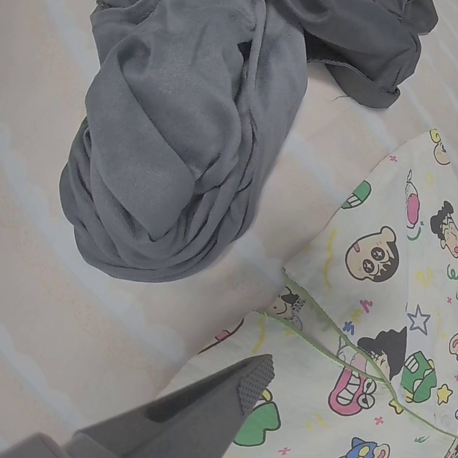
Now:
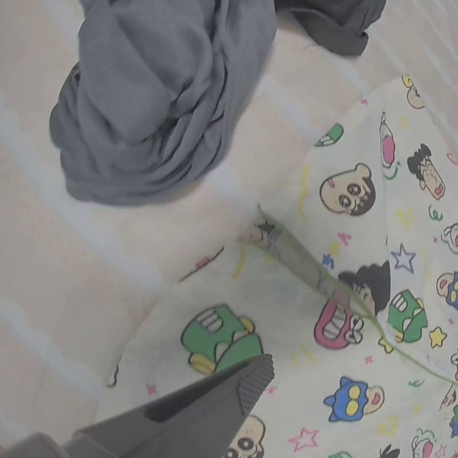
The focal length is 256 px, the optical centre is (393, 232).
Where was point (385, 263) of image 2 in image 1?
[403, 329]
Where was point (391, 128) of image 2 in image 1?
[417, 186]
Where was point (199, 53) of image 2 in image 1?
[227, 128]
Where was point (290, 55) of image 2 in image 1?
[319, 108]
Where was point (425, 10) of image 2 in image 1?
[452, 53]
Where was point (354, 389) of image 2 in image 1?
[364, 449]
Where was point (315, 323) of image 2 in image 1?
[331, 391]
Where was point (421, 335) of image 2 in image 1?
[430, 395]
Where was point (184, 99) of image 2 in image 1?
[209, 176]
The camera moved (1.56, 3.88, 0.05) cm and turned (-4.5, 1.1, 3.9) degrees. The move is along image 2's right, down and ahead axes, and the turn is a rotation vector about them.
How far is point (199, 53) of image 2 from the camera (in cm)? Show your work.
In image 1: (227, 128)
Lens distortion: too large to triangulate
Depth ≈ 9.1 cm
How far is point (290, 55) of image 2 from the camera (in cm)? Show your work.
In image 1: (319, 108)
Lens distortion: too large to triangulate
Depth ≈ 18.2 cm
